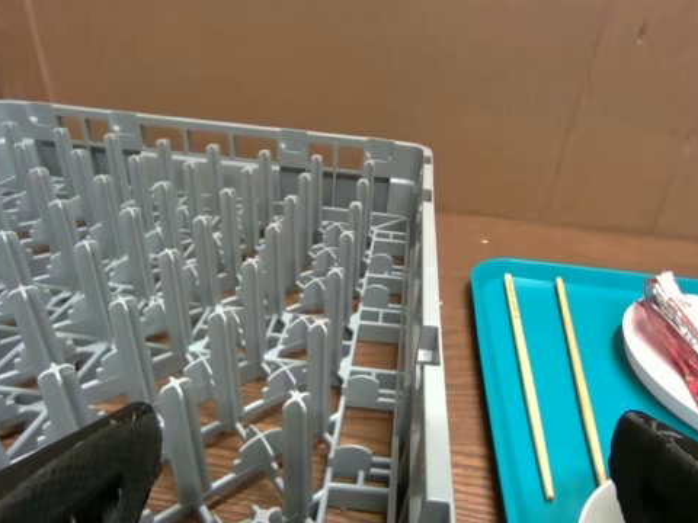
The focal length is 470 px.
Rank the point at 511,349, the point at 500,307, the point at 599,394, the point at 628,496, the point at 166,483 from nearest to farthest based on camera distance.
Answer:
the point at 628,496, the point at 166,483, the point at 599,394, the point at 511,349, the point at 500,307

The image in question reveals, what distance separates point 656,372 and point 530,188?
0.30 meters

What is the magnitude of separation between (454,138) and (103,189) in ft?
1.24

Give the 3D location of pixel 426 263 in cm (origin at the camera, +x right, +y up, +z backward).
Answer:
(4.8, -0.1, -28.5)

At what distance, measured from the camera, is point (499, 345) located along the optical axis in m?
0.38

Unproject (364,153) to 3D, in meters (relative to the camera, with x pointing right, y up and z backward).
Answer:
(0.018, 0.118, -0.516)

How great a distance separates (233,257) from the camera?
16.32 inches

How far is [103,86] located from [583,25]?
0.57 meters

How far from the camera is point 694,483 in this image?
0.07 m

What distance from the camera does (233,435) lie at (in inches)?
11.12

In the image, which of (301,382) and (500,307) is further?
(500,307)

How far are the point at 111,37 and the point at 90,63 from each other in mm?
46

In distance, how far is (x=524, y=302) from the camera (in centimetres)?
42.8

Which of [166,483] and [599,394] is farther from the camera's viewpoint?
[599,394]

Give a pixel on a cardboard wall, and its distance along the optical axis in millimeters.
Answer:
(505, 100), 534 millimeters

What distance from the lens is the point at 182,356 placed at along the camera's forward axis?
13.02 inches

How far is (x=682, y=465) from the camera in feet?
0.23

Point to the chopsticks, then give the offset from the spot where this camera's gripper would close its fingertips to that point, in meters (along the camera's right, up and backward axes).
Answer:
[580, 378], offset (0.165, -0.053, -0.241)

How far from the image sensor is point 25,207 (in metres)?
0.49
